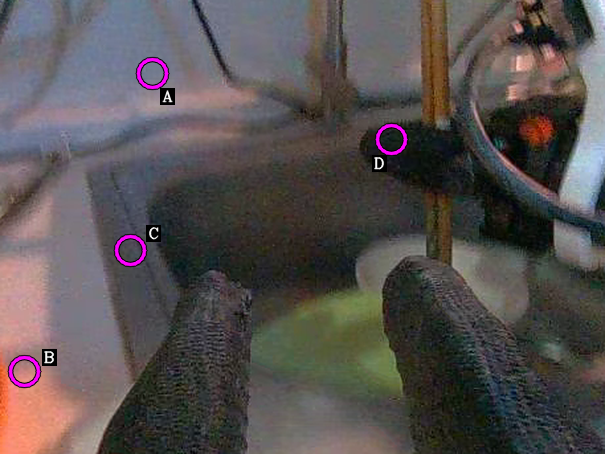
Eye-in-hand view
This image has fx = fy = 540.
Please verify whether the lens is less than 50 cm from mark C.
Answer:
yep
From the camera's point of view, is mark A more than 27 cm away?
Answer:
yep
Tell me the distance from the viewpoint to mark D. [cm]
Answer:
23.5 cm
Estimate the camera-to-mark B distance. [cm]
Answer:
21.6 cm
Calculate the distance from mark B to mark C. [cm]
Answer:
11.3 cm
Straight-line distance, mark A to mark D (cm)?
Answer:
34.8 cm
